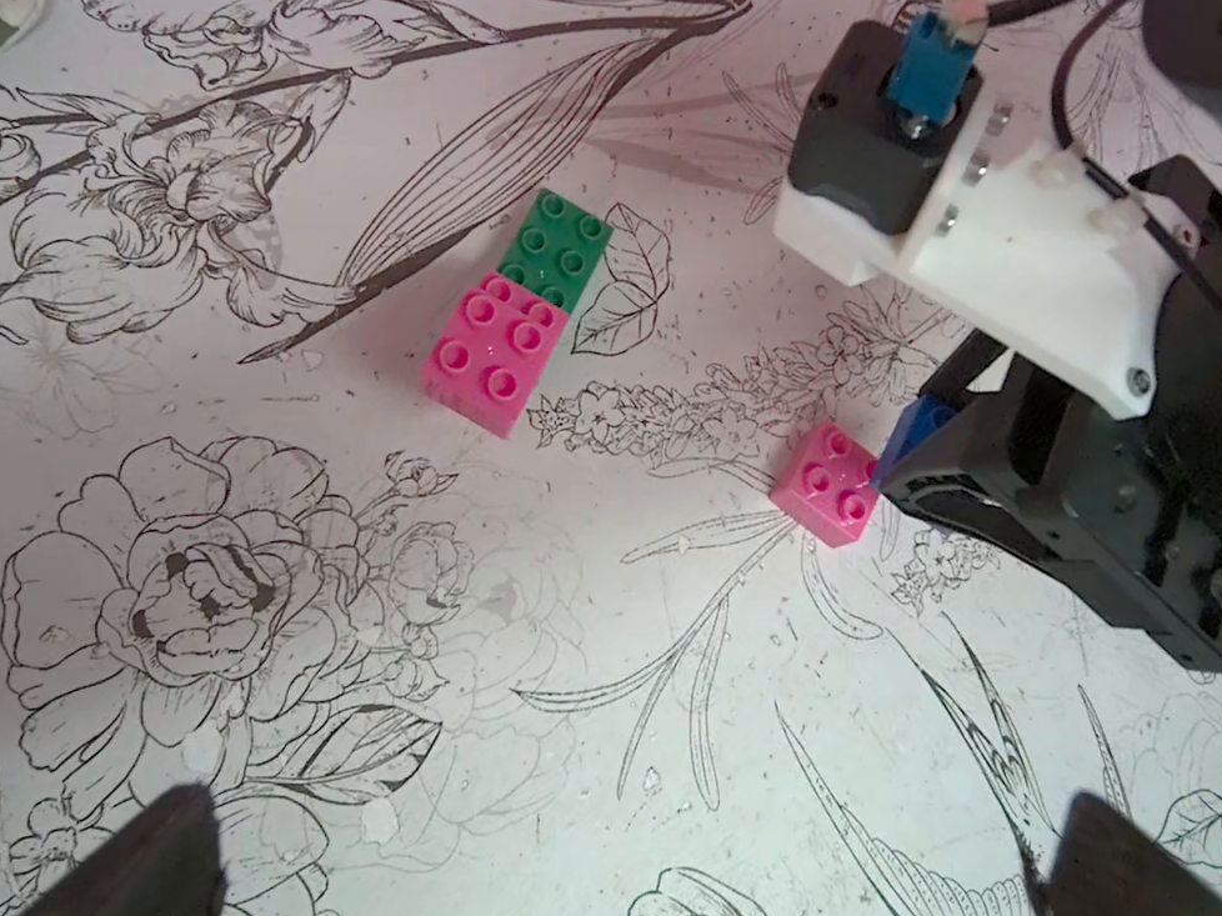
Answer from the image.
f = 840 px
Should a gripper that must stay clear of the loose pink brick near 827,485 avoid moving left from the stacked pink brick near 496,343, as seen by the camera?
no
If a printer prints this photo starting from its top edge, which of the loose pink brick near 827,485 or the green brick near 562,251 gets printed first?
the green brick
A pointer held at the stacked pink brick near 496,343 should indicate the loose pink brick near 827,485. Which way in the image does it aim horizontally, left or right?
right
